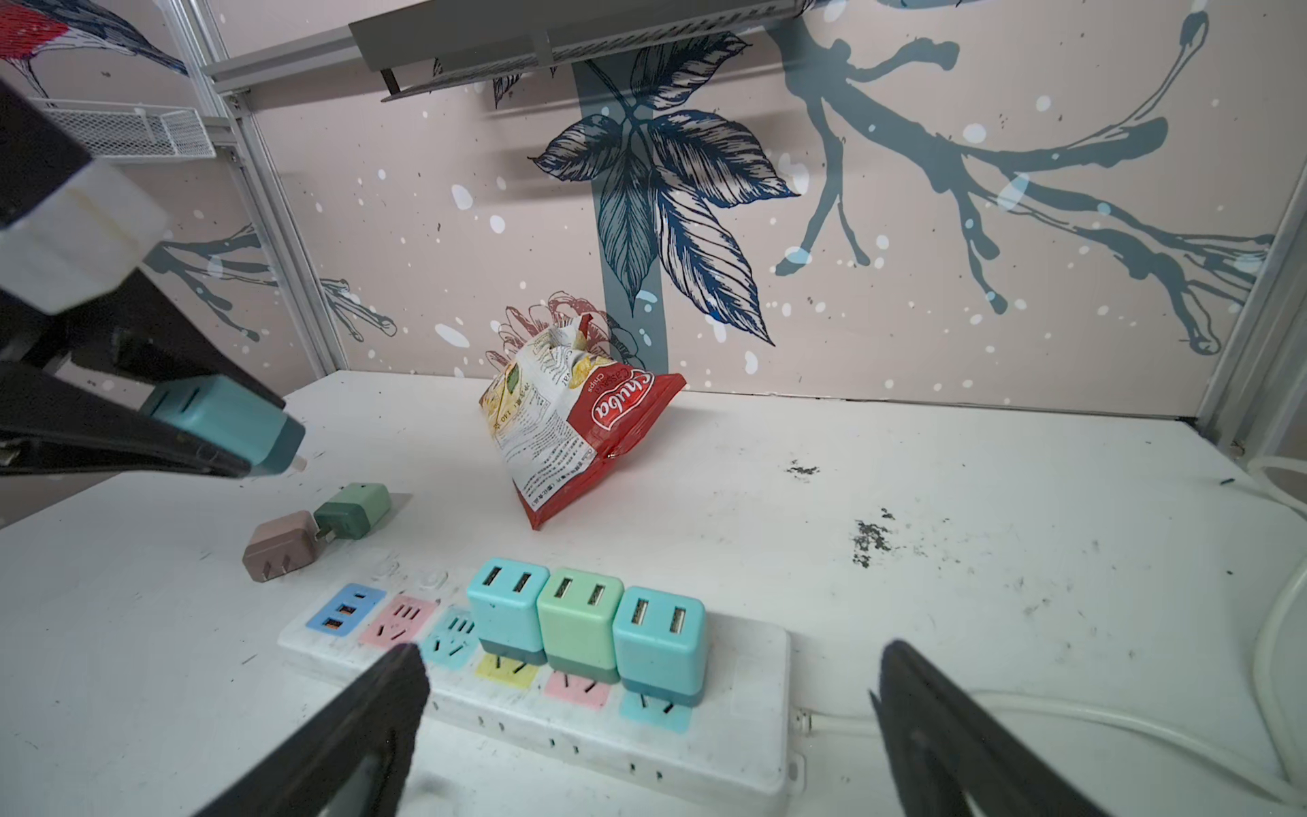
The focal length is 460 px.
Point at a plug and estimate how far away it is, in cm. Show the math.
Pixel: (506, 585)
Opposite edges: (504, 656), (509, 560)
Apparent size = sqrt((509 - 504)^2 + (656 - 560)^2) = 96 px
Real size: about 4.8 cm
Depth = focal length * real size / apparent size = 460 * 4.8 / 96 = 23.0 cm
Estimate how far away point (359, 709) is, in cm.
7.4
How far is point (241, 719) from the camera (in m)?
0.268
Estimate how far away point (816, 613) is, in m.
0.293
